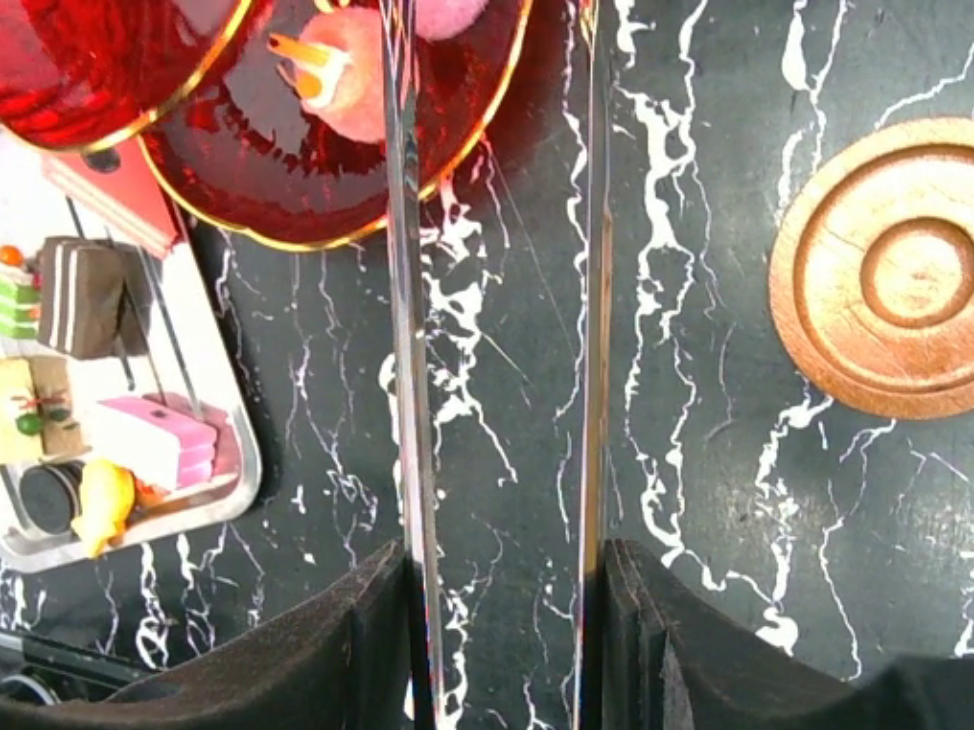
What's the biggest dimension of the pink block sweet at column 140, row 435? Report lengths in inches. about 2.9 in
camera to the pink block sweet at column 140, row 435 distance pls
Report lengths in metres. about 0.418 m
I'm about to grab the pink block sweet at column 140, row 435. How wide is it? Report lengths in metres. about 0.043 m
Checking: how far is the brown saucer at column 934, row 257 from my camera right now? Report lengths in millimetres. about 280 mm
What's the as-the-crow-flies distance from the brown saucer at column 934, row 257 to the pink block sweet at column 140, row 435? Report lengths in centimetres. about 40.2 cm
